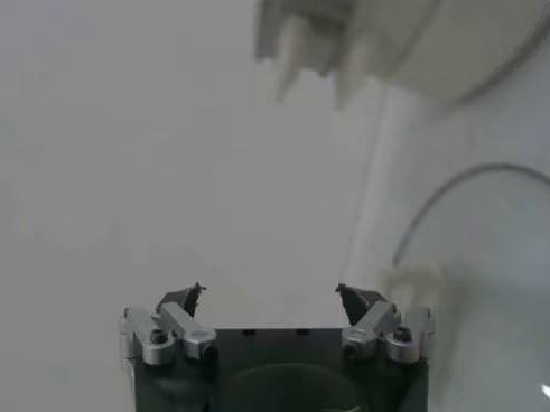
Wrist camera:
The depth of the spot at pixel 143,254 minus the depth of the spot at pixel 455,382 comes out to 355 mm.
Relative to the camera, the spot at pixel 449,299 sits at a depth of 333 mm.
Between the spot at pixel 143,254 and the spot at pixel 449,299, the distance is 505 mm.
From the lens, the spot at pixel 290,203 is about 665 mm away.
The camera is separated from the spot at pixel 84,186 by 635 mm.
The distance between the camera and the spot at pixel 310,122 comes out to 666 mm.
The image puts the spot at pixel 254,74 at a depth of 673 mm.
The spot at pixel 455,382 and the spot at pixel 84,186 are 614 mm apart.
